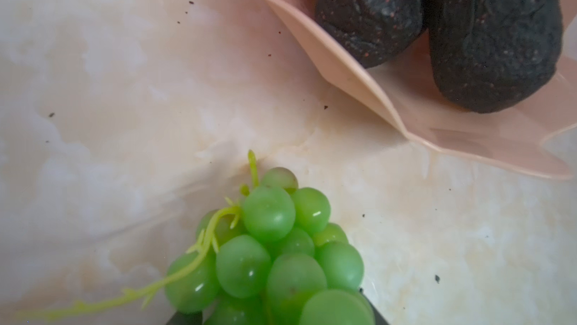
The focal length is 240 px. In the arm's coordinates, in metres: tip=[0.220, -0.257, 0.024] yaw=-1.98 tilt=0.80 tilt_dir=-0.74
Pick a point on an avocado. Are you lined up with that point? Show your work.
Avocado: at (368, 8)
Going straight down, the gripper lands at: (274, 309)
Error right in the image: about 0.033 m
Error up in the image: about 0.116 m
Image right, in the arm's axes = (cos(yaw), sin(yaw)) = (cos(-1.98), sin(-1.98)) = (-0.398, -0.917)
Image up, in the arm's axes = (-sin(yaw), cos(yaw)) = (0.917, -0.398)
Move = error right * image right + error up * image up = 0.033 * (-0.398, -0.917) + 0.116 * (0.917, -0.398) = (0.093, -0.076) m
New position = tip + move = (0.220, -0.257) + (0.093, -0.076) = (0.313, -0.333) m
Distance to move = sqrt(0.093^2 + (-0.076)^2) = 0.120 m
Lined up (within 0.02 m)? 0.120 >= 0.02, so no
